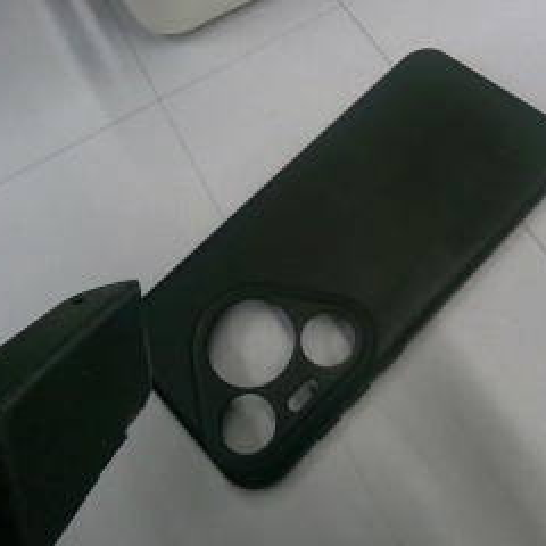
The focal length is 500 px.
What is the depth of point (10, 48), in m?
0.236
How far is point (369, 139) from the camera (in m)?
0.183
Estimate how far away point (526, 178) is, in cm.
17.1
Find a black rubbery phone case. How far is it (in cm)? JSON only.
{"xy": [376, 221], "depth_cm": 17.0}
